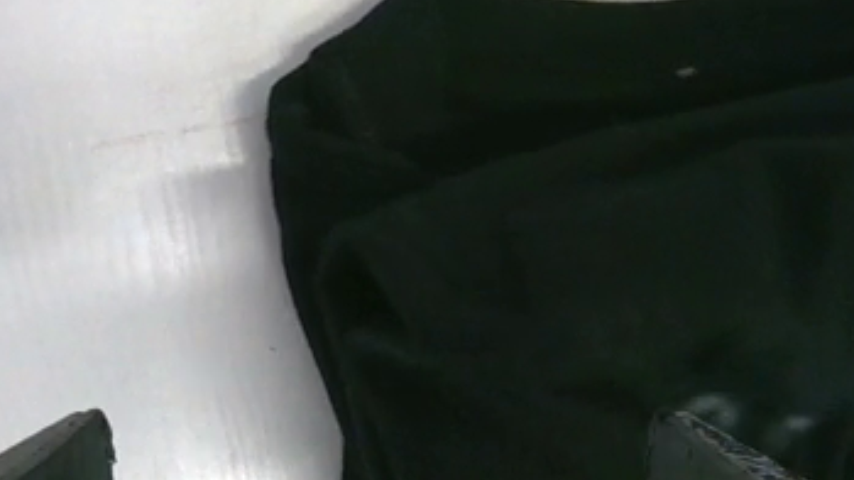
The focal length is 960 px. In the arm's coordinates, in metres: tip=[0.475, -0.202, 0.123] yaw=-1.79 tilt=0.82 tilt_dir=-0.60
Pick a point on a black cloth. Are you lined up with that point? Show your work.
Black cloth: pixel (803, 106)
Going straight down, the gripper lands at: (239, 342)
Offset right in the image ≈ 0.131 m
Offset up in the image ≈ 0.058 m
Image right, in the arm's axes = (cos(yaw), sin(yaw)) = (cos(-1.79), sin(-1.79)) = (-0.217, -0.976)
Image up, in the arm's axes = (-sin(yaw), cos(yaw)) = (0.976, -0.217)
Move = offset right × image right + offset up × image up = 0.131 × (-0.217, -0.976) + 0.058 × (0.976, -0.217) = (0.028, -0.140) m
Target = tip + move = (0.475, -0.202) + (0.028, -0.140) = (0.503, -0.342) m
Length of the move = √(0.028² + (-0.140)²) = 0.143 m
Lined up (within 0.02 m)? 0.143 ≥ 0.02, so no
